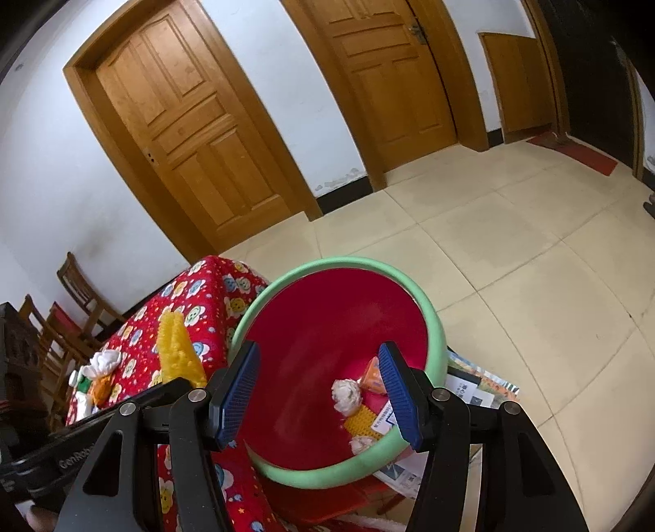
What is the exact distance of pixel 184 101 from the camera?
1106mm

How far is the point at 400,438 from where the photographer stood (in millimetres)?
138

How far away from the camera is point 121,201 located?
4.023 feet

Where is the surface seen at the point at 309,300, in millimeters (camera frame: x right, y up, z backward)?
(-17, -27, -332)

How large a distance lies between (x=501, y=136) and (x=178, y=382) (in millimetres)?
2155

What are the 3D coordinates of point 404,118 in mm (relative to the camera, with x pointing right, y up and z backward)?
(565, 1111, -1412)

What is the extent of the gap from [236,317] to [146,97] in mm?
1698

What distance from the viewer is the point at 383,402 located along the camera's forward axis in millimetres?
393

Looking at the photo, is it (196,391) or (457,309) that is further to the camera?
(457,309)

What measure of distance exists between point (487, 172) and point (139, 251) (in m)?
2.38

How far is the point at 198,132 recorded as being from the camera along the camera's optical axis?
4.149 ft

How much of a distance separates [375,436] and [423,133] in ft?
6.07

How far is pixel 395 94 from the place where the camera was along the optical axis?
129.7cm

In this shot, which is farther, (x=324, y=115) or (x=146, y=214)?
(x=146, y=214)

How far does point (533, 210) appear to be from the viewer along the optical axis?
841 millimetres

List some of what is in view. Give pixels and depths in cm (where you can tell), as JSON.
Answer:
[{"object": "pale tiled floor", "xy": [512, 266], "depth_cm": 73.5}, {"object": "orange box", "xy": [371, 377], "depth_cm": 39.6}, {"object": "white wad", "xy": [105, 362]}]

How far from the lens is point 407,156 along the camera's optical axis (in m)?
1.59

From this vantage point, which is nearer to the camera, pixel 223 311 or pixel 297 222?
pixel 223 311
